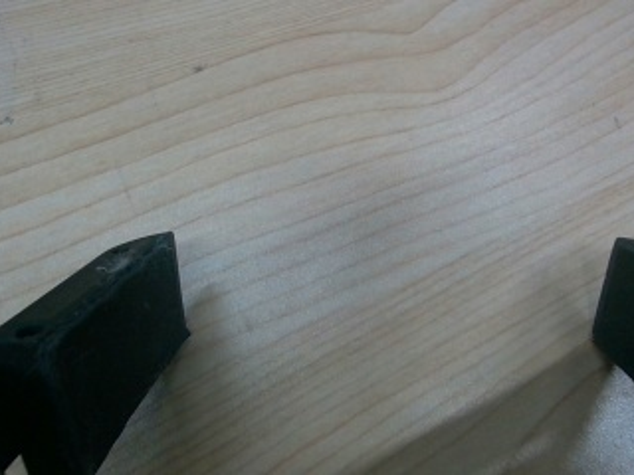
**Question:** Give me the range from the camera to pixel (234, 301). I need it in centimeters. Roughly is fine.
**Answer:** 10 centimeters

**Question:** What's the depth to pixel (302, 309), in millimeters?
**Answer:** 99 millimeters

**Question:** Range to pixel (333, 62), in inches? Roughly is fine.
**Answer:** 5 inches

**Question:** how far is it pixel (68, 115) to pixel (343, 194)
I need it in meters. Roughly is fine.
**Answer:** 0.08 meters

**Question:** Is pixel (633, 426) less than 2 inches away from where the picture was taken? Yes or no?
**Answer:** no

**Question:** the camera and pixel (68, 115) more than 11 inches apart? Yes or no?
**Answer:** no

